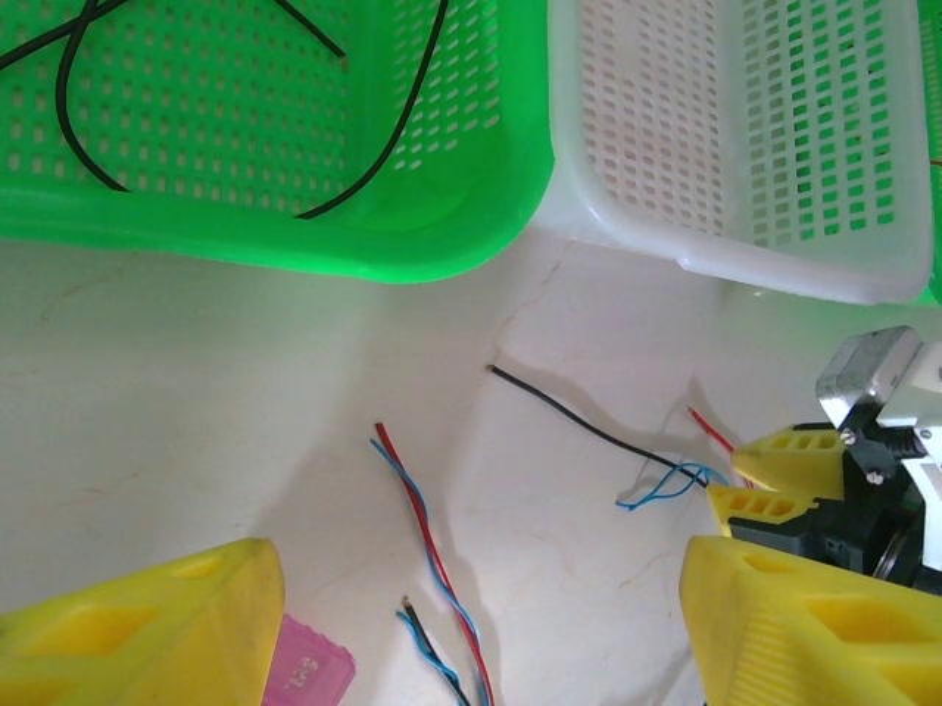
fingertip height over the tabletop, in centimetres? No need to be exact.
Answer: The tips are 17 centimeters up.
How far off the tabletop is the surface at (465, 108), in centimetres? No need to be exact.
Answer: Its height is 7 centimeters.
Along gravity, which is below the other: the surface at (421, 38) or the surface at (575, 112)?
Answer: The surface at (421, 38) is lower.
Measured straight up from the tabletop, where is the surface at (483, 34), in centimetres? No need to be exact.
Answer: It's 8 centimeters up.
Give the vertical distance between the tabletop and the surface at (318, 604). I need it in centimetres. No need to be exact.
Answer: It's 0 centimeters up.
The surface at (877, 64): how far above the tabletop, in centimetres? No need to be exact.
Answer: It's 9 centimeters up.
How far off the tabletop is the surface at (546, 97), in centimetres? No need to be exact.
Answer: Its height is 10 centimeters.
